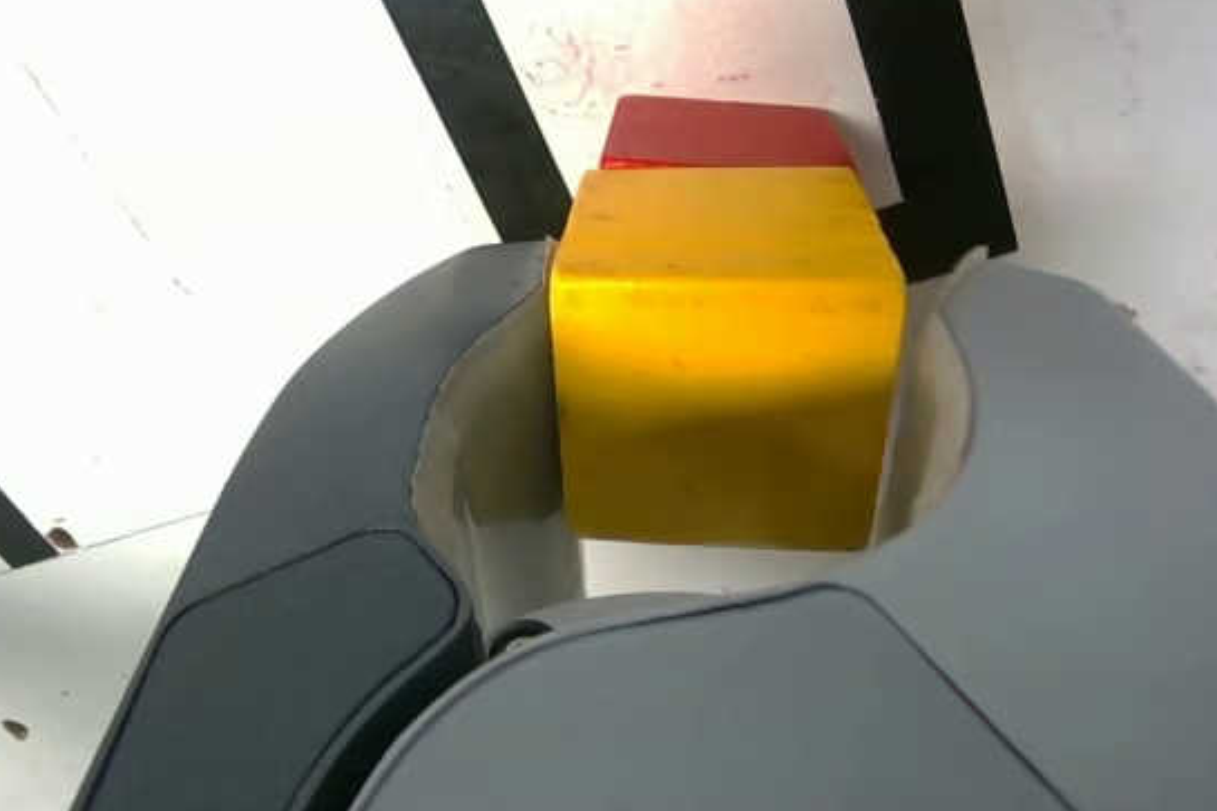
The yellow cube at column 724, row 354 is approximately 3.8 cm in width.
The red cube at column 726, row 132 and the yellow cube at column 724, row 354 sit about 6.6 cm from each other.
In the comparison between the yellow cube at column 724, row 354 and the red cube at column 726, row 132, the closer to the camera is the yellow cube.
